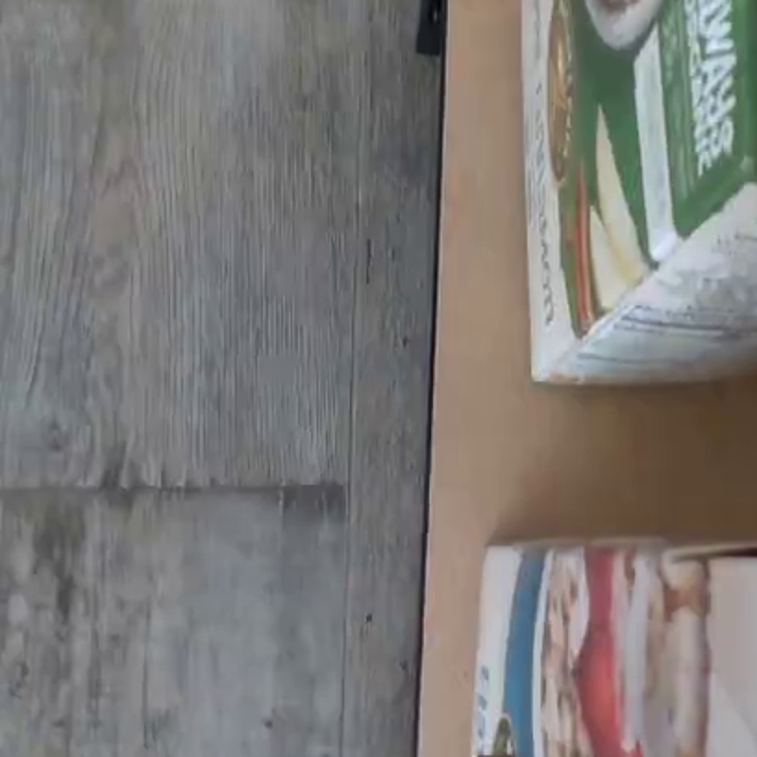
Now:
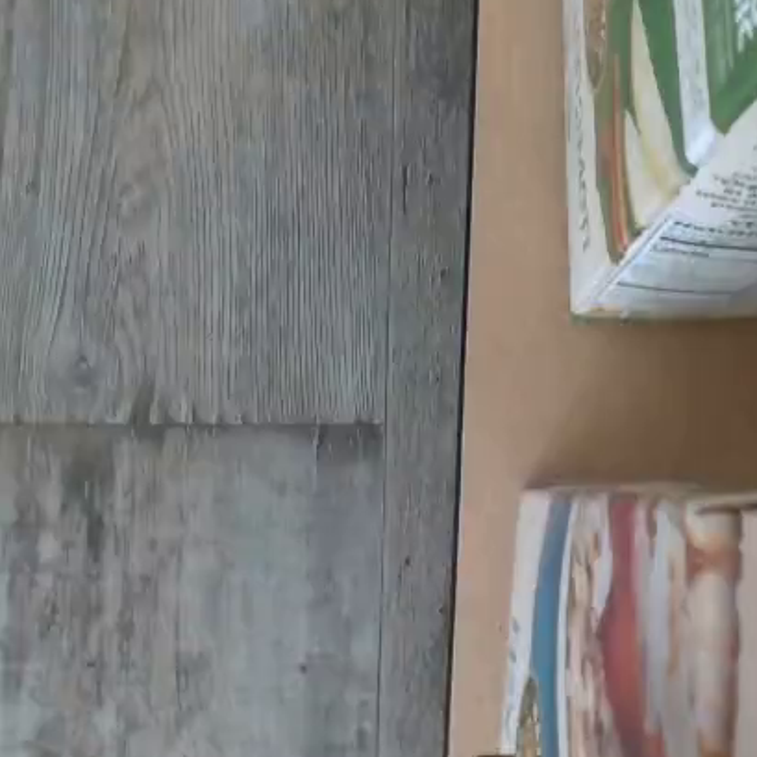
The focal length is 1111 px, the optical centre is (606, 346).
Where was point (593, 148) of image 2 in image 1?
[557, 234]
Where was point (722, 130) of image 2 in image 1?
[683, 236]
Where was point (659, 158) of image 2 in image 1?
[625, 253]
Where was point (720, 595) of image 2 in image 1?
[694, 627]
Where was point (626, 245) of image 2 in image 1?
[590, 323]
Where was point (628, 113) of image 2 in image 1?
[593, 211]
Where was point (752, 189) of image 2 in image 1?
[706, 281]
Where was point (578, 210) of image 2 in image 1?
[541, 286]
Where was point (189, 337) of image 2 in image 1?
[160, 403]
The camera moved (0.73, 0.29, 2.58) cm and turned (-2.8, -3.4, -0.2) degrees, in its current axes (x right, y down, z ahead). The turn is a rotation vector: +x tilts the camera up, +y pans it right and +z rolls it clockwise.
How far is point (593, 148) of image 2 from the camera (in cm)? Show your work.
Match in image 1: (557, 234)
Lens distortion: small
Without the rotation = (557, 234) rotated by (2.8, 3.4, 0.2) degrees = (623, 179)
Parallax in y = 179 - 148 = 31 px
Pixels from centre = 179 - 346 = -167 px
Depth = (focal length × move down - pixels from centre × move ahead) / parallax = (1111 × 0.29 - (-167) × 2.58) / 31 = (322.19 - (-430.86)) / 31 = 753.05 / 31 = 24.3 cm
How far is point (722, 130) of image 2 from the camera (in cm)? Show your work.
Match in image 1: (683, 236)
Lens distortion: small
Without the rotation = (683, 236) rotated by (2.8, 3.4, 0.2) degrees = (751, 180)
Parallax in y = 180 - 130 = 50 px
Pixels from centre = 180 - 346 = -166 px
Depth = (focal length × move down - pixels from centre × move ahead) / parallax = (1111 × 0.29 - (-166) × 2.58) / 50 = (322.19 - (-428.28)) / 50 = 750.47 / 50 = 15.0 cm
